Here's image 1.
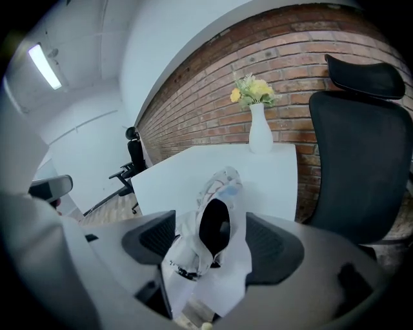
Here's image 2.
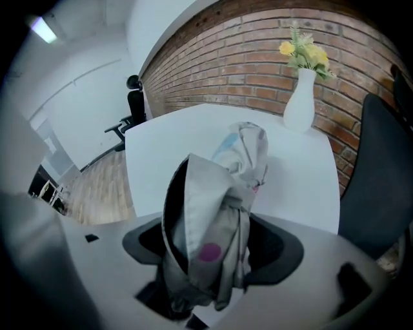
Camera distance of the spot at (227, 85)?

48.3 centimetres

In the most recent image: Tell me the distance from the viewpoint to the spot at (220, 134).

26.7 centimetres

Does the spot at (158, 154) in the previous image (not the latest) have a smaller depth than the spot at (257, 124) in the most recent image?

nope

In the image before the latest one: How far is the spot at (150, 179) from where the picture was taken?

47.4 centimetres

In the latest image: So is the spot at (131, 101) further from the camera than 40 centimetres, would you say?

yep

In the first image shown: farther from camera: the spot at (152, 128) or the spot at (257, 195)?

the spot at (152, 128)

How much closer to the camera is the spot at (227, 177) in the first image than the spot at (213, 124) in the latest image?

13.9 centimetres

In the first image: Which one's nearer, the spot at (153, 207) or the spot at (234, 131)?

the spot at (153, 207)

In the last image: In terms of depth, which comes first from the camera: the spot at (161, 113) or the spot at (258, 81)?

the spot at (258, 81)

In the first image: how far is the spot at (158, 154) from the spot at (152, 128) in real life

56.6 centimetres

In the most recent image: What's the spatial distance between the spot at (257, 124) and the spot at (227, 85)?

38.3 centimetres

